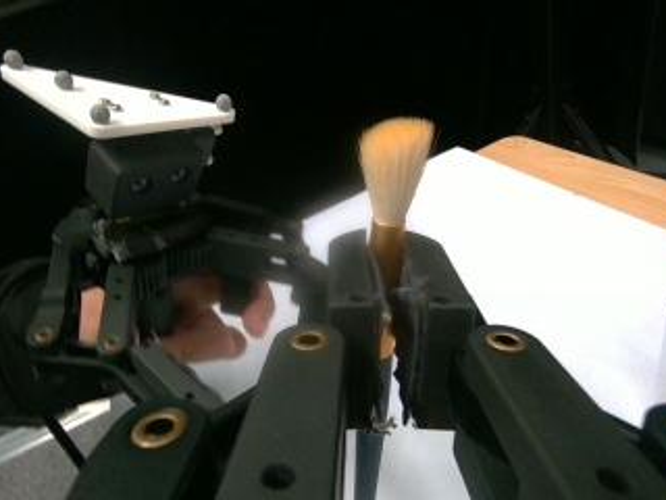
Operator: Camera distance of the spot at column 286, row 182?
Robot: Roughly 120.8cm from the viewpoint.
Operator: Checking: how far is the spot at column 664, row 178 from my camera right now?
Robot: Looks like 132.1cm.
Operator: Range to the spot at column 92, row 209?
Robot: 20.8cm.
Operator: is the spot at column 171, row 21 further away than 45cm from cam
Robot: Yes.
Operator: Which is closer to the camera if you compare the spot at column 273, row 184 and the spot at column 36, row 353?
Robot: The spot at column 36, row 353, it seems.
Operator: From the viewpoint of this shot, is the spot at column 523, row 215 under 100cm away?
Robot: Yes.
